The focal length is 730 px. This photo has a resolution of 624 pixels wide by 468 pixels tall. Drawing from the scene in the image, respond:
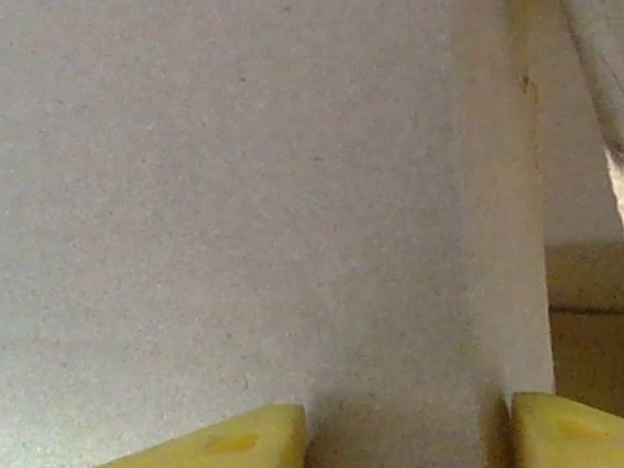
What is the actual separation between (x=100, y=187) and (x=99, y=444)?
0.160 ft

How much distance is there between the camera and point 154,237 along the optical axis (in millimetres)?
130

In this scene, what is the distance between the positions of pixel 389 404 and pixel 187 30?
0.225 feet

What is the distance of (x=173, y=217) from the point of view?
0.418ft

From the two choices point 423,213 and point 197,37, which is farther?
point 197,37

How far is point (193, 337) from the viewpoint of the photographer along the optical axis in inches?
4.94

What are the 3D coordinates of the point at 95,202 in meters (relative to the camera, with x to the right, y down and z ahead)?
(-0.040, -0.006, 0.141)

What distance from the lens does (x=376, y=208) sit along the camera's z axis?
0.335 ft

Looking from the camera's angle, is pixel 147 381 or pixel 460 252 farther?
pixel 147 381

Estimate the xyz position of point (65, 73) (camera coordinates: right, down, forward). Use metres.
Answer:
(-0.047, -0.031, 0.143)

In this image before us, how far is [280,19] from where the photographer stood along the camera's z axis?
0.110m

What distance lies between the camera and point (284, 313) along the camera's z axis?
0.369 feet

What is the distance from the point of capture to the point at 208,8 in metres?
0.118

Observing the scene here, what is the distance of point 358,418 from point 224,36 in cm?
6.3

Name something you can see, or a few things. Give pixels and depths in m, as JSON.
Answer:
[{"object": "upright cardboard panel", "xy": [178, 86], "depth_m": 0.125}]

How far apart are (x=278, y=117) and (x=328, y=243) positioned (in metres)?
0.021

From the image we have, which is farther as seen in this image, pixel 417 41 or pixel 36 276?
pixel 36 276

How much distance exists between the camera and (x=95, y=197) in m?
0.141
